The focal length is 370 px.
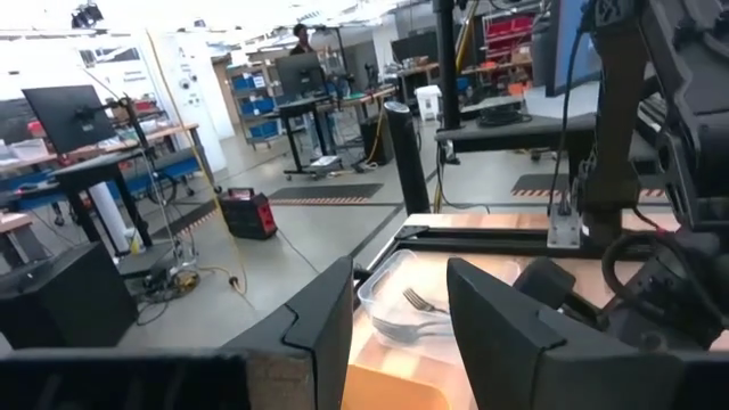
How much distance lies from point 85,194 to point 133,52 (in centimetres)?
276.2

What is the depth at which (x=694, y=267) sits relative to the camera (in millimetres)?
246

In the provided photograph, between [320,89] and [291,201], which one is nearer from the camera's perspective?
[291,201]

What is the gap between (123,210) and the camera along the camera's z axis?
340.9cm

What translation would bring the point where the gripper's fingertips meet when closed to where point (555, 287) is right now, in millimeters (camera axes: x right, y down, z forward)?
(144, 46, 191)

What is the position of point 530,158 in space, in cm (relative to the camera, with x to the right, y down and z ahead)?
(160.6, -49.1, 363.5)

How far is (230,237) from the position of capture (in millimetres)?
3324

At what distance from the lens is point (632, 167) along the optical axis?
51.6 cm

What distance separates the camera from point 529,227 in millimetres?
721

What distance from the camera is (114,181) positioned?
10.210 ft

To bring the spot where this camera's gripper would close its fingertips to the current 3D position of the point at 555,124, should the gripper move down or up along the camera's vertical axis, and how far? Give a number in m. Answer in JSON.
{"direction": "up", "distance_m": 0.223}

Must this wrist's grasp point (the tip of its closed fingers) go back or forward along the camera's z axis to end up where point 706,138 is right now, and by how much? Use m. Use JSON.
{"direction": "forward", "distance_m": 0.116}

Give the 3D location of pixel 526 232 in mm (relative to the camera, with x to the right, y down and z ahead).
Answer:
(300, 46, 694)

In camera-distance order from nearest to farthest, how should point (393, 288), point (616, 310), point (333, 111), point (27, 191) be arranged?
point (616, 310)
point (393, 288)
point (27, 191)
point (333, 111)

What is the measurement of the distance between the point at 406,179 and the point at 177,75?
4439 mm

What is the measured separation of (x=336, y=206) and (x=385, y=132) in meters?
1.39

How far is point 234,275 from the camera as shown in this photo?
2.70m

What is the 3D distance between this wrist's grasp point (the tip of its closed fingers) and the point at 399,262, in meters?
0.61

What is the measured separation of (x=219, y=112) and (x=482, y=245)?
5.71 meters

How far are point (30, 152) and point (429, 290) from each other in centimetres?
553.5

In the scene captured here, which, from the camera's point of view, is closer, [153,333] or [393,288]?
[393,288]

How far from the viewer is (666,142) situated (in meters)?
0.25

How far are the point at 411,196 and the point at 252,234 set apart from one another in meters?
1.75

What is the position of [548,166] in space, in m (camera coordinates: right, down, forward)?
(1.643, -0.379, 3.340)

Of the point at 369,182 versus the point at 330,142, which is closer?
the point at 369,182

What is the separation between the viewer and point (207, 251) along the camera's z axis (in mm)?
3192

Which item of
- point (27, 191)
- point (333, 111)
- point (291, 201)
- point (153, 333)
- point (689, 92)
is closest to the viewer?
point (689, 92)
